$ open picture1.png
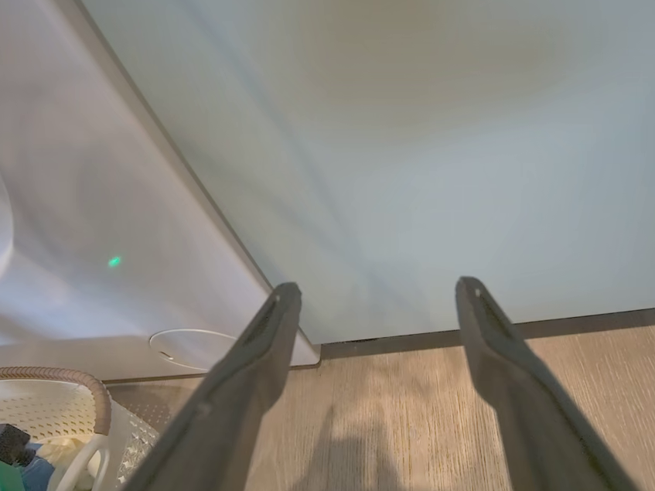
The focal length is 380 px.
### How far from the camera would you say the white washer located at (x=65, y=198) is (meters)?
0.255 metres

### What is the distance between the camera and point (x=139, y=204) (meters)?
0.254 metres

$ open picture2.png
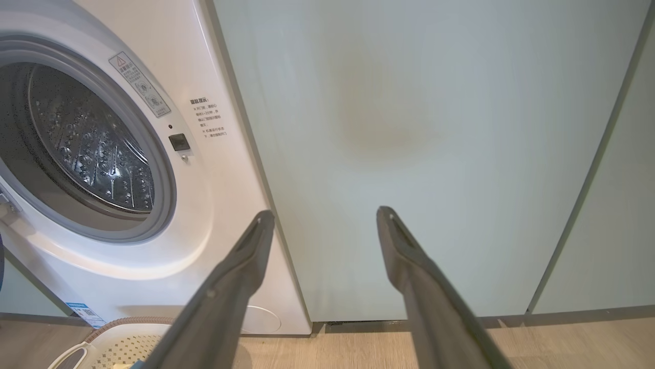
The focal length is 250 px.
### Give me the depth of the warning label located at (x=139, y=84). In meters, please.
0.300 metres

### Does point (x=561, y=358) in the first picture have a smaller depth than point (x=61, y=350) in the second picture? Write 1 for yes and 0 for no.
1

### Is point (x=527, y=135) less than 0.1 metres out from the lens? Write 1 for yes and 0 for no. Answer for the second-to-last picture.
0

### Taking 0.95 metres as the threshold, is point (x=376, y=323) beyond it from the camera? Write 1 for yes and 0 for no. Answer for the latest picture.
0

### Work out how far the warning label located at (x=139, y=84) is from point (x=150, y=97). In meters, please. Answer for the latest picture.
0.018 metres

